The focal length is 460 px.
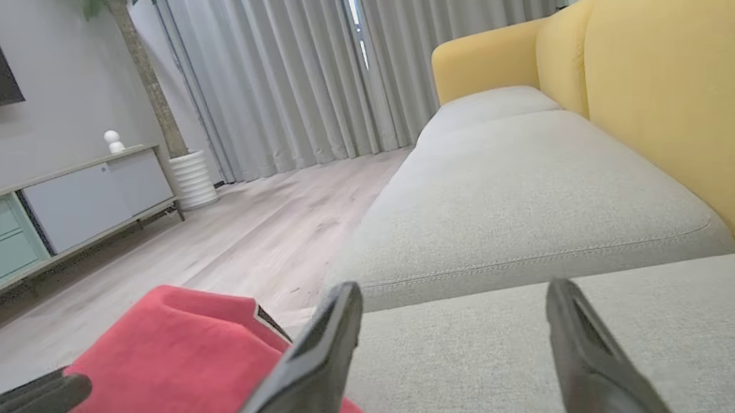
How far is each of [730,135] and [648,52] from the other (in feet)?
1.15

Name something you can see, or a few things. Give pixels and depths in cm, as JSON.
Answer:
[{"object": "jersey", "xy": [175, 352], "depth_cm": 20.7}]

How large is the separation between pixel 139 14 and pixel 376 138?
6.156 feet

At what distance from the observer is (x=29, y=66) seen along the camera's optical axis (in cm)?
282.8

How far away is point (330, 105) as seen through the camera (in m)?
3.81

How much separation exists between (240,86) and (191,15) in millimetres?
589

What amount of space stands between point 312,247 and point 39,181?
1307mm

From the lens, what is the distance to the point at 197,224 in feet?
9.62

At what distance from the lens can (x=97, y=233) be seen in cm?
251.9

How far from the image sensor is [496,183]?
0.76m

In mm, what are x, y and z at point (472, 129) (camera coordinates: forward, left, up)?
(1381, -311, 229)

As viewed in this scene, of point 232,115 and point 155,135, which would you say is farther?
point 232,115

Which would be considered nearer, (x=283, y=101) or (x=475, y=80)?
(x=475, y=80)

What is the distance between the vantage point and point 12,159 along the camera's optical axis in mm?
2614

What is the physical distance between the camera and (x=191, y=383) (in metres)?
0.20

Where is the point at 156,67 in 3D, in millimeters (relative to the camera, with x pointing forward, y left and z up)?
(3694, 1479, 972)

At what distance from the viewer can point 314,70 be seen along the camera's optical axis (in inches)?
147.86

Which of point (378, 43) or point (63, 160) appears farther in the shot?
point (378, 43)
